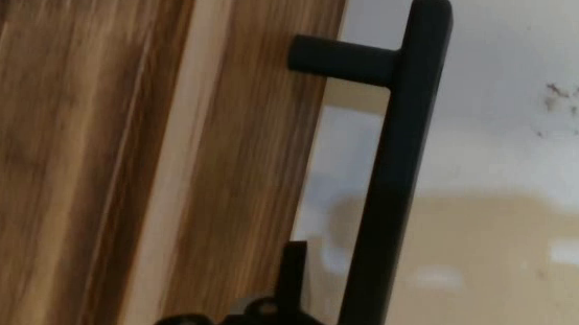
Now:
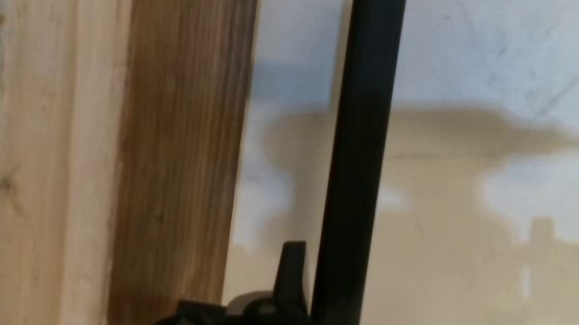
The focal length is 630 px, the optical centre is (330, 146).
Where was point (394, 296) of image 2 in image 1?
out of view
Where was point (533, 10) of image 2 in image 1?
out of view
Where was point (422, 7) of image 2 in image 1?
out of view
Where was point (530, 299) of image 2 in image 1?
out of view
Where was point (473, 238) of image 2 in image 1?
out of view
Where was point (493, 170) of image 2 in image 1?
out of view
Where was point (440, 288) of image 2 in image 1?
out of view
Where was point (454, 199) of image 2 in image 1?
out of view
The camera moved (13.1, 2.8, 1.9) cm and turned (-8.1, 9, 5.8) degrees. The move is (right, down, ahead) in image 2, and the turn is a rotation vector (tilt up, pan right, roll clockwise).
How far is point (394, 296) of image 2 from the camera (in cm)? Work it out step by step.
In image 1: out of view, so can't triangulate
Estimated depth ≈ 25.1 cm
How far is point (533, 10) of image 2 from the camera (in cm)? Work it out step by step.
In image 1: out of view, so can't triangulate
Estimated depth ≈ 24.0 cm
